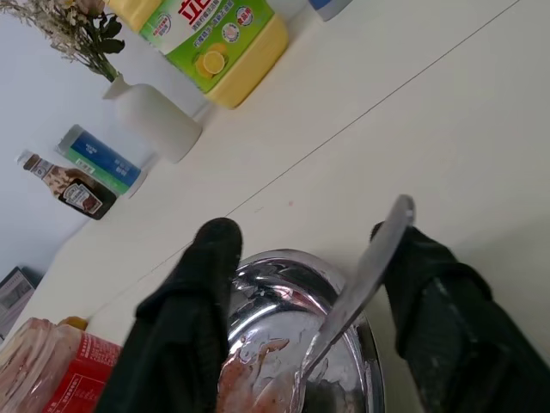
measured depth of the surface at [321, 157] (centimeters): 23.7
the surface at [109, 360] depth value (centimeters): 20.9
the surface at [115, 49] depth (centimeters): 45.0
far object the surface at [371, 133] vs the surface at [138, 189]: surface at [138, 189]
